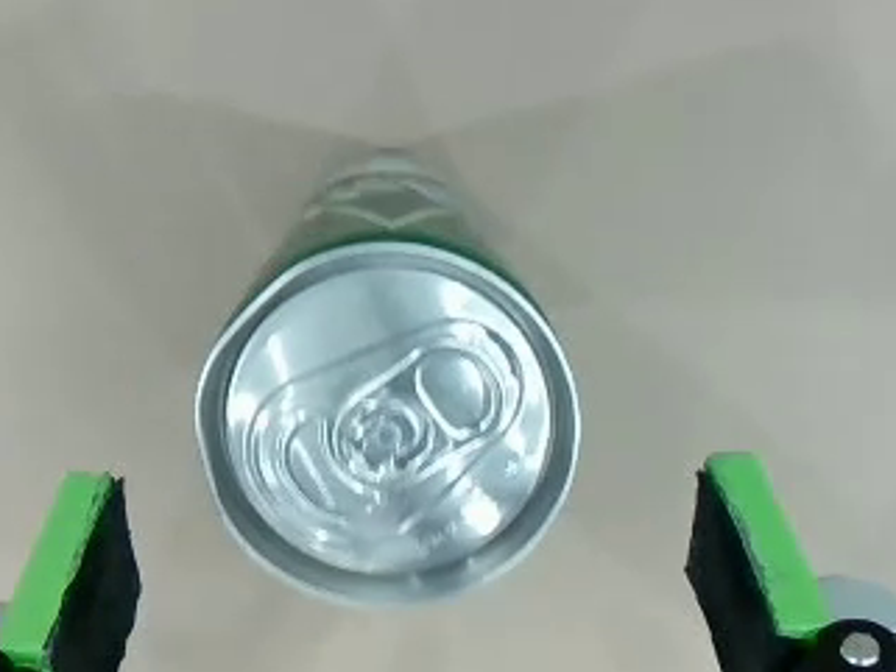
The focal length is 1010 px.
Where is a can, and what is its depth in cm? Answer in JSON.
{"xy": [389, 394], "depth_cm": 13.3}
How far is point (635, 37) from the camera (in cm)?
25.5
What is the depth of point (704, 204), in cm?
26.0
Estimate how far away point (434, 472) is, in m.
0.14
